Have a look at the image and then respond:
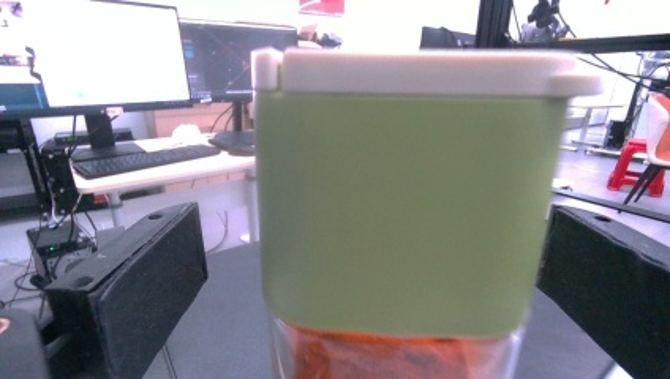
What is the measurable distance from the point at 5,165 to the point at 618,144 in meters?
5.924

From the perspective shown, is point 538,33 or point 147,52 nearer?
point 538,33

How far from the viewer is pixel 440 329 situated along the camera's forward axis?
0.195 feet

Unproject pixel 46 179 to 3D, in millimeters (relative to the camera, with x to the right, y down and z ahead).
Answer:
(-1806, -68, 2127)

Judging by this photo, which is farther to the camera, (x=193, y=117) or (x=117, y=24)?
(x=193, y=117)

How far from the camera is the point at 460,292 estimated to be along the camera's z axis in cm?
5.7

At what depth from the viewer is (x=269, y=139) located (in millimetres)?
63

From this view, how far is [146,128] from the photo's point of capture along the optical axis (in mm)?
2401

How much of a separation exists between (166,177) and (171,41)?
56.4 centimetres

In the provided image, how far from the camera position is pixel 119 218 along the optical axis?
4.323 ft

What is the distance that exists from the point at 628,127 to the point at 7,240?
5.796 meters

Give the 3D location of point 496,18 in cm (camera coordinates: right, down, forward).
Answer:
(54.5, -58.1, 114.9)

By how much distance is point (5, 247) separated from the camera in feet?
5.958

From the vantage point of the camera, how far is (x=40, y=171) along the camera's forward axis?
2130mm

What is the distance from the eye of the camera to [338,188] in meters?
0.053

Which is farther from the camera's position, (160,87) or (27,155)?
(27,155)

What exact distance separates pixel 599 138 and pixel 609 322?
5.620 m

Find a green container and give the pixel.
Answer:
[403,196]
